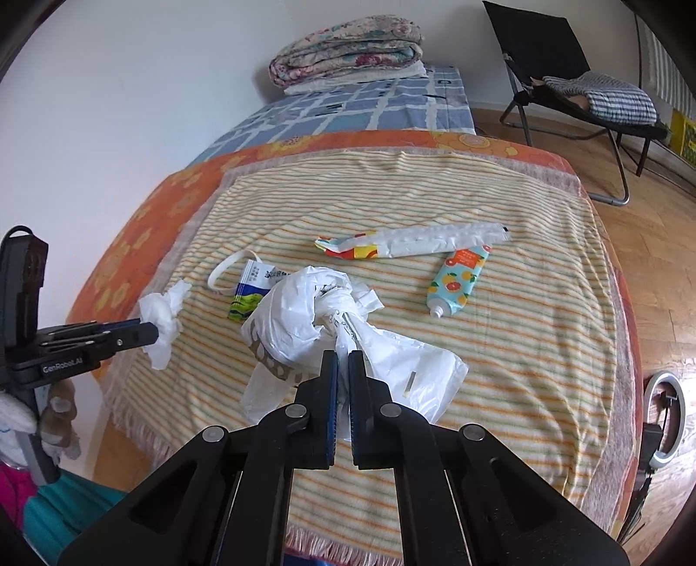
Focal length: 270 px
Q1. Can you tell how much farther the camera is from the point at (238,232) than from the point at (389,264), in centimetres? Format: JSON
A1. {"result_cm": 9.3}

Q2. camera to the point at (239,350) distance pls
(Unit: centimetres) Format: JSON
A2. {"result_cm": 24.5}

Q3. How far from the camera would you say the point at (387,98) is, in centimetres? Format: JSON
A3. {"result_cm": 69.1}

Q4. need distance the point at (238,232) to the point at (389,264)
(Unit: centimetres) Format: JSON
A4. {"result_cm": 22.2}

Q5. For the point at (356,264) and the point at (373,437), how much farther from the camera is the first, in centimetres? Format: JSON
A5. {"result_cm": 19.9}

